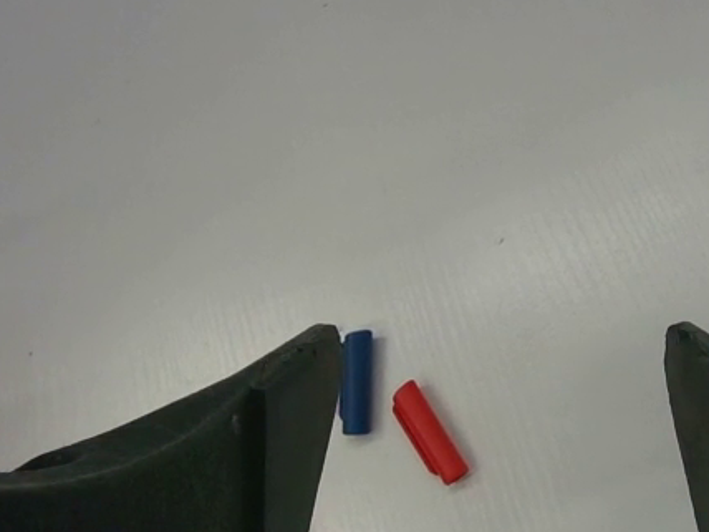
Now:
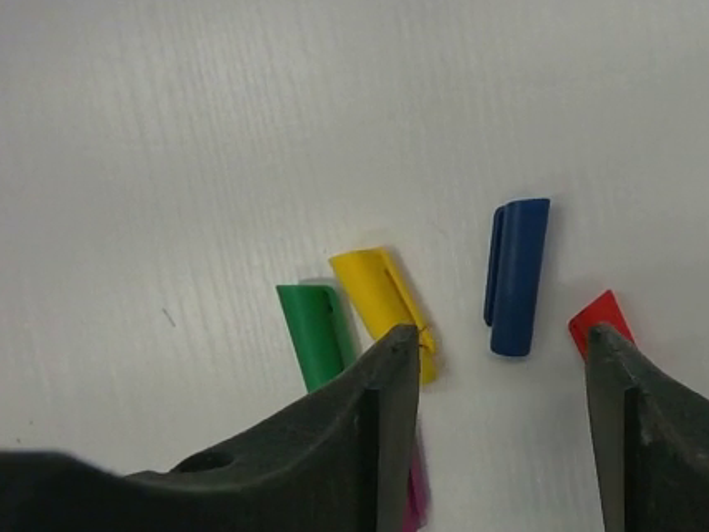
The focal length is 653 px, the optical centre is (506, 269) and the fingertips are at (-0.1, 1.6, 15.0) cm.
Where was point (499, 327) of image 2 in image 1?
[346, 412]
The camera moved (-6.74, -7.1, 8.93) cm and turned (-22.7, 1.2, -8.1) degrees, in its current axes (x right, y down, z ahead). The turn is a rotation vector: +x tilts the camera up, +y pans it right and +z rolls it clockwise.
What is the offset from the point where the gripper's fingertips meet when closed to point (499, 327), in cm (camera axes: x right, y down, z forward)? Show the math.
Same point in image 1: (346, 412)
Lens distortion: small
With the camera's turn undone = (346, 412) rotated by (22.7, -1.2, 8.1) degrees = (331, 125)
Parallax in y = 125 - 327 = -202 px
Pixels from centre = 125 - 269 = -144 px
Depth = (focal length * move down - pixels from centre * move ahead) / parallax = (653 * (-7.1) - (-144) * 8.93) / (-202) = (-4636.3 - (-1285.92)) / (-202) = -3350.38 / (-202) = 16.6 cm
Right of the camera = (x - centre x) * depth / focal length = (499 - 506) * 16.6 / 653 = -0.2 cm
Down from the camera = (y - centre y) * depth / focal length = (327 - 269) * 16.6 / 653 = 1.5 cm
Offset = (right, down, depth) - fingertips = (-0.2, 1.5, 16.6) - (-0.1, 1.6, 15.0) = (-0.1, -0.1, 1.6) cm
Is that point where the fingertips would close? maybe
